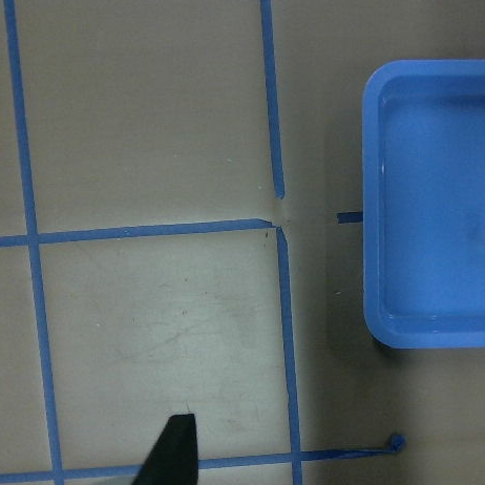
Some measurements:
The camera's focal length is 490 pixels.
[INFO] the tray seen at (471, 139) horizontal side vs hand: right
[INFO] the tray depth along approach from the jaw tips: 330 mm
[INFO] Image vertical correction to aim the gripper at the tray: up
